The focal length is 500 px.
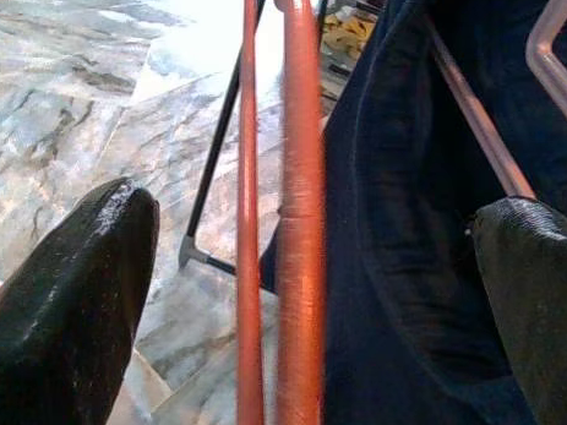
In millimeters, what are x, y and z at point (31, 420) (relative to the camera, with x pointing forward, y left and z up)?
(60, 30, -25)

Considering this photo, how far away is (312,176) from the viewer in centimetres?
10.3

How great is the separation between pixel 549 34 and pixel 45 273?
192 mm

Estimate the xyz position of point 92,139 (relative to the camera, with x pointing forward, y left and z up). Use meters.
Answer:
(1.067, 0.411, 0.158)

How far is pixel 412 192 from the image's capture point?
9.48 inches

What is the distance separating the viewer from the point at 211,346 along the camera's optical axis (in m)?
0.832

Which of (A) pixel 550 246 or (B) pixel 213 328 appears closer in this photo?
(A) pixel 550 246

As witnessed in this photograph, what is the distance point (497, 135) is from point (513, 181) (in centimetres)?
3.2

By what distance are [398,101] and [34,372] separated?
0.213 meters

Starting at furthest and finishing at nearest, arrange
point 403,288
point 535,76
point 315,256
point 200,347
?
1. point 200,347
2. point 403,288
3. point 535,76
4. point 315,256

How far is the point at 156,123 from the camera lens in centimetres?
113.9

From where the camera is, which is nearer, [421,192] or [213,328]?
[421,192]

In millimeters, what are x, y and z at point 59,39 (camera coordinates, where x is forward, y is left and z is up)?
(1264, 575, 443)

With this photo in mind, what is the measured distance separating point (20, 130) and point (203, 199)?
1.604 feet

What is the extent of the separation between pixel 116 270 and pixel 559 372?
0.068 meters

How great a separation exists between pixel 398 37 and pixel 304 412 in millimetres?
192

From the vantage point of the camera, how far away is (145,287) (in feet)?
0.303

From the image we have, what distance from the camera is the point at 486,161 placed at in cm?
23.1

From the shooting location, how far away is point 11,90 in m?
1.113

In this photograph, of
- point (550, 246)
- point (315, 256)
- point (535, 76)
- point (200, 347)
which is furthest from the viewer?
point (200, 347)

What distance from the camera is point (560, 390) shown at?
7.5 centimetres

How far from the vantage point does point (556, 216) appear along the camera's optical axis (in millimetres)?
87

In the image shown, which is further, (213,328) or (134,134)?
(134,134)
